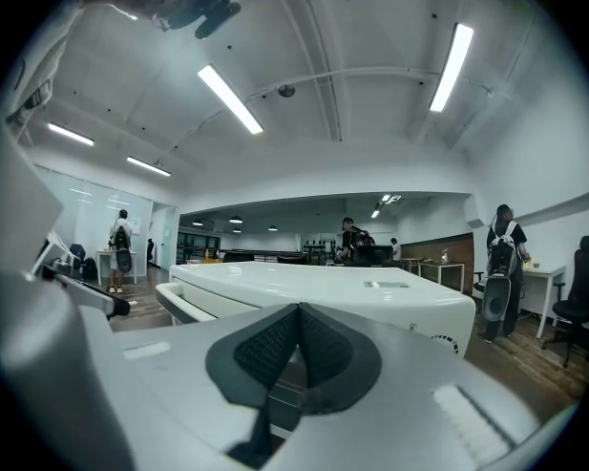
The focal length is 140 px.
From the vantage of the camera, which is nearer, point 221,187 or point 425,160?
point 425,160

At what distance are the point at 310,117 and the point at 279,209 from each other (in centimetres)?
285.7

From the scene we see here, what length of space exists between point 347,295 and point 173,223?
18.723ft

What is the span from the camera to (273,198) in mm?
2889

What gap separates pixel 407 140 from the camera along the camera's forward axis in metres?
1.987

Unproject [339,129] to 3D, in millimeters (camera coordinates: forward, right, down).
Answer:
(2248, 825, -1975)

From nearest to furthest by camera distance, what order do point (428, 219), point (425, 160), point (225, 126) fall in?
point (425, 160) < point (225, 126) < point (428, 219)

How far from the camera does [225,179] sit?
3373mm

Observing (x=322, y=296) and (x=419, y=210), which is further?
(x=419, y=210)

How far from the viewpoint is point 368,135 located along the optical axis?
7.461 feet

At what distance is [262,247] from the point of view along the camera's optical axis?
465.5 cm

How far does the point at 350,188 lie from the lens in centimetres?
237.1

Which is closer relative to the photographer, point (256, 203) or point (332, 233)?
point (256, 203)

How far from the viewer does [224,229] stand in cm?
496.4

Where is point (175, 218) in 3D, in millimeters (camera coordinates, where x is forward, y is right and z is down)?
(4040, -3997, -559)

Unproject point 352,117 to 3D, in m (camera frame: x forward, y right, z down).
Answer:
(1.981, 1.004, -2.051)

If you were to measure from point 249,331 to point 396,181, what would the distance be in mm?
2852

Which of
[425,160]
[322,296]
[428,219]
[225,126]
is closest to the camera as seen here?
[322,296]

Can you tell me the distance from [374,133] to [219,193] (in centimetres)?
384.0

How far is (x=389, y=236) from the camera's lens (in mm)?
4047

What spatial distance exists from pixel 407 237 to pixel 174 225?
24.852 feet

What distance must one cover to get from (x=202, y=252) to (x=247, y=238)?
1816 millimetres

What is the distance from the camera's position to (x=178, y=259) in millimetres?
4680
